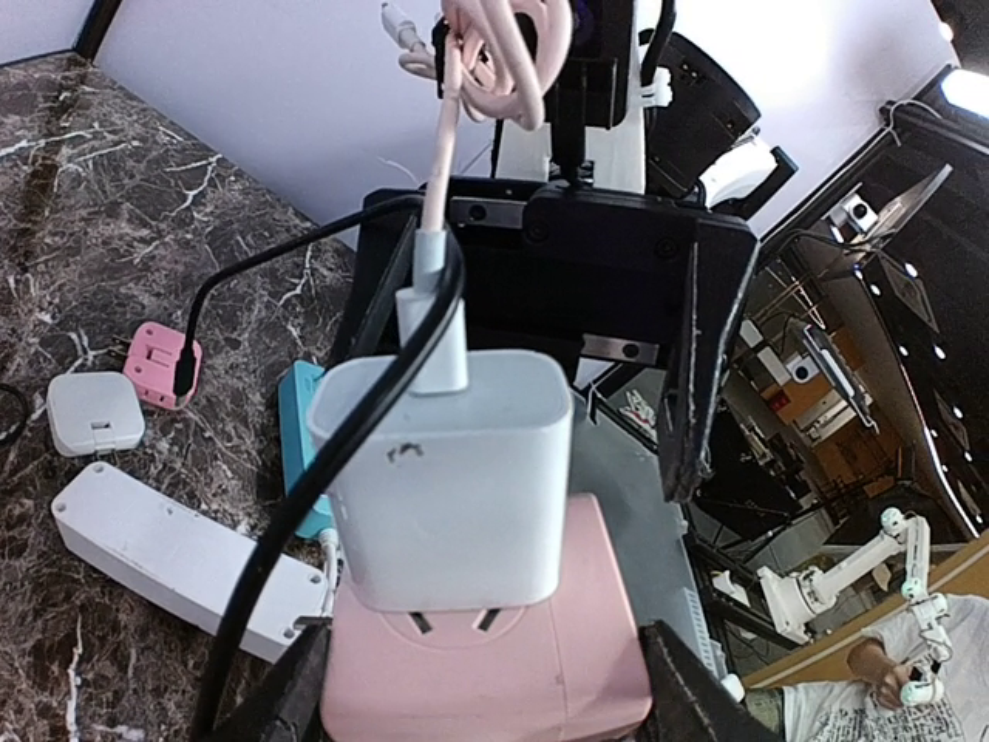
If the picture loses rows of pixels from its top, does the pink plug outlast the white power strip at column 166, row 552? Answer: No.
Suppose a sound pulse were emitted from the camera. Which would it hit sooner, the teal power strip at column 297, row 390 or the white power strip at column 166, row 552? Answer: The white power strip.
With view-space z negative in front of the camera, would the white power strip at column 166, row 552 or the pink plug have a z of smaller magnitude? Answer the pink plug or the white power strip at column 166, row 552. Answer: The white power strip.
